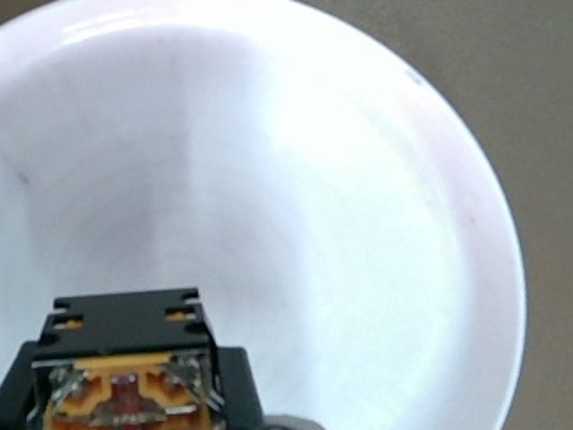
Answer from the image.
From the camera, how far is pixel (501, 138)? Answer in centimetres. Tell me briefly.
About 20.3 centimeters from the camera.
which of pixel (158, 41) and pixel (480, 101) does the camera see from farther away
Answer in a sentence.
I'd go with pixel (480, 101).
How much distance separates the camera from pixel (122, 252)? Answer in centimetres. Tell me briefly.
About 19.4 centimeters.
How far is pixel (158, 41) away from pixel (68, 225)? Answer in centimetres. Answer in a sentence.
It's about 5.8 centimeters.
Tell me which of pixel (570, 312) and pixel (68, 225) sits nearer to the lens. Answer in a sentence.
I'd say pixel (68, 225).
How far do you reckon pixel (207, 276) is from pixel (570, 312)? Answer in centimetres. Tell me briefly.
roughly 10.9 centimeters
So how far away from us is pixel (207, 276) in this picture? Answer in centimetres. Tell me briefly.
Roughly 19.9 centimeters from the viewpoint.
